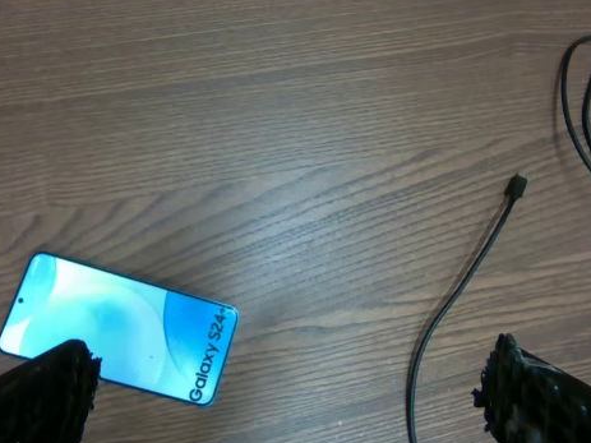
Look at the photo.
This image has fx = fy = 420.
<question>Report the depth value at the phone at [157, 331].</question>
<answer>The phone at [157, 331] sits about 30.5cm away.</answer>
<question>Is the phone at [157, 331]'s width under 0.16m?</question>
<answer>yes</answer>
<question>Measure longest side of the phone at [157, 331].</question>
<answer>15.7cm.</answer>
